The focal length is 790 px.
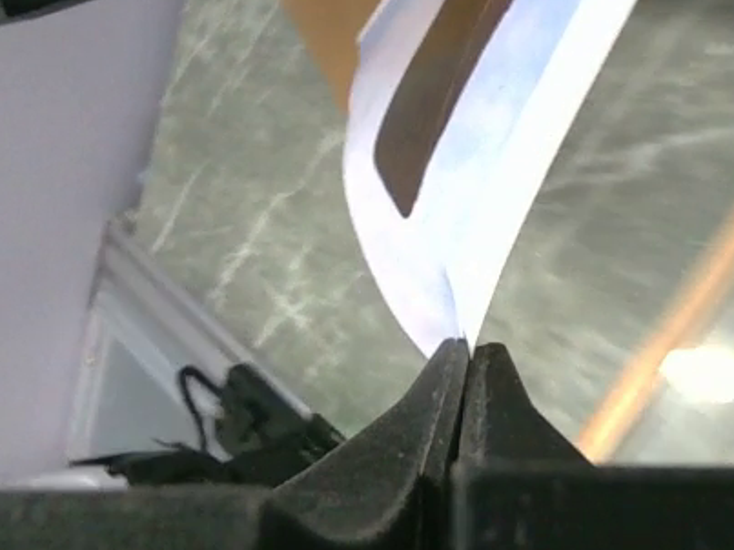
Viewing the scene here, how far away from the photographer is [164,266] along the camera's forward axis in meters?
0.676

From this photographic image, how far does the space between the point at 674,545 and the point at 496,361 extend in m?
0.097

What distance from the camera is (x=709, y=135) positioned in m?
0.346

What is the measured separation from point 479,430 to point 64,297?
69.4 cm

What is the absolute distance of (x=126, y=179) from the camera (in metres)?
0.701

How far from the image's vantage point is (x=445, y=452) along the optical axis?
91 mm

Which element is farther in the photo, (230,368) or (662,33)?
(230,368)

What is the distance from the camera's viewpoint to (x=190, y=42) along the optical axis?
617mm

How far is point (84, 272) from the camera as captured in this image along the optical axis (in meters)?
0.733

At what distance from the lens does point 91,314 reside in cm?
75.5

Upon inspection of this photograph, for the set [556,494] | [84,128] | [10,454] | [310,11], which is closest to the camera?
[556,494]

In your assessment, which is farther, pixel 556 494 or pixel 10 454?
pixel 10 454

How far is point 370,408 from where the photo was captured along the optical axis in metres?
0.527

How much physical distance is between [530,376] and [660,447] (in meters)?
0.082

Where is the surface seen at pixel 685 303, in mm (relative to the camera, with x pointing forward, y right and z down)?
(364, 154, 14)

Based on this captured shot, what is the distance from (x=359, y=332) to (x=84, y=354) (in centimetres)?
35.4

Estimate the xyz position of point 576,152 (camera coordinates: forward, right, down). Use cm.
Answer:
(39.7, 10.9, -6.4)

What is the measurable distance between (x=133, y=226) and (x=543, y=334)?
0.406 m

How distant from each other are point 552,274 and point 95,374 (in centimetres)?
50.1

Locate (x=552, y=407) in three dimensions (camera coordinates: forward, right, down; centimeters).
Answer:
(42.6, 10.2, 7.3)

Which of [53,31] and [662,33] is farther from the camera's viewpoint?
[53,31]

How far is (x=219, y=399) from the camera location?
63.1 centimetres

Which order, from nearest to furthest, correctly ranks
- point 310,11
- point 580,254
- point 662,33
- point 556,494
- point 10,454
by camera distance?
1. point 556,494
2. point 662,33
3. point 580,254
4. point 310,11
5. point 10,454
